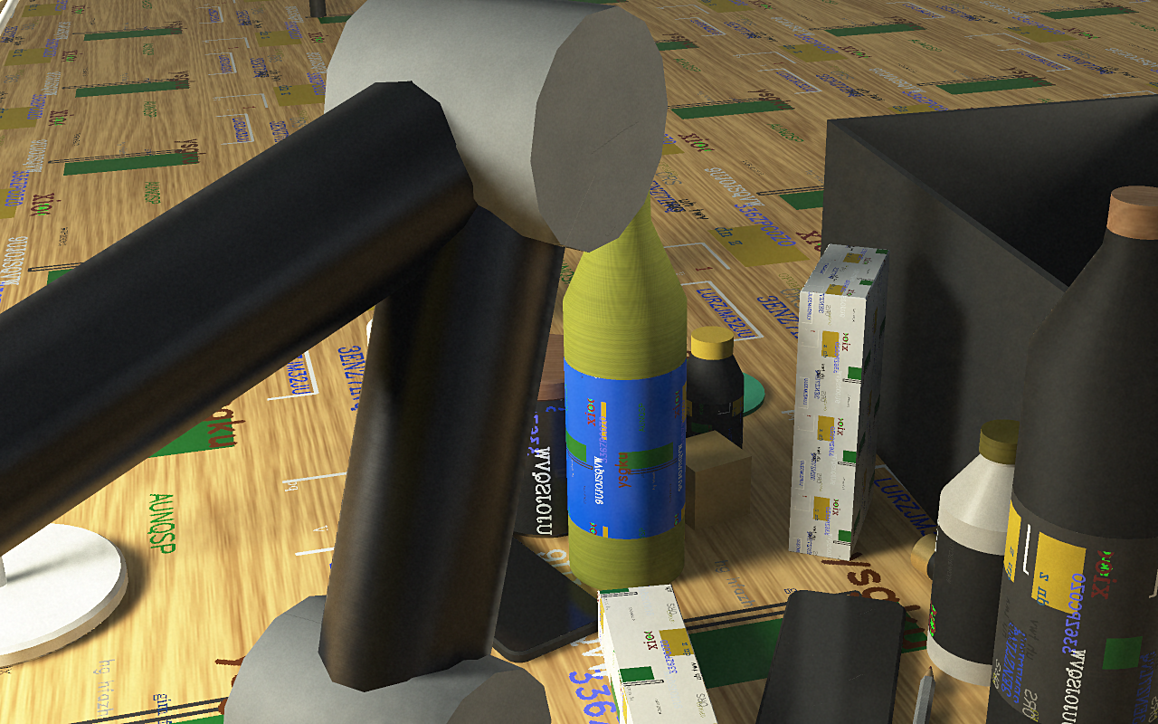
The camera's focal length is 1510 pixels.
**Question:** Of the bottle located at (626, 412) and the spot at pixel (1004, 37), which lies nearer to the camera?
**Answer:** The bottle located at (626, 412), I think.

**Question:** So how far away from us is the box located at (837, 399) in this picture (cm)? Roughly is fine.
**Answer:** About 95 cm from the camera.

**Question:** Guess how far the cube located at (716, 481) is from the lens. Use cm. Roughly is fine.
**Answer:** Approximately 103 cm.

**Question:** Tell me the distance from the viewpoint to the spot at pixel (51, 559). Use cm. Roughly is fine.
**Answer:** Close to 99 cm.

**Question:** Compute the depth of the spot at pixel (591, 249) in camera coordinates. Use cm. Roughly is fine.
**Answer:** Maybe 56 cm.

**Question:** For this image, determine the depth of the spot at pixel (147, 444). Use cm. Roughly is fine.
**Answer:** Looks like 51 cm.

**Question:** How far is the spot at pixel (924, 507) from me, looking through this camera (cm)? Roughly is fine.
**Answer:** The spot at pixel (924, 507) sits about 105 cm away.

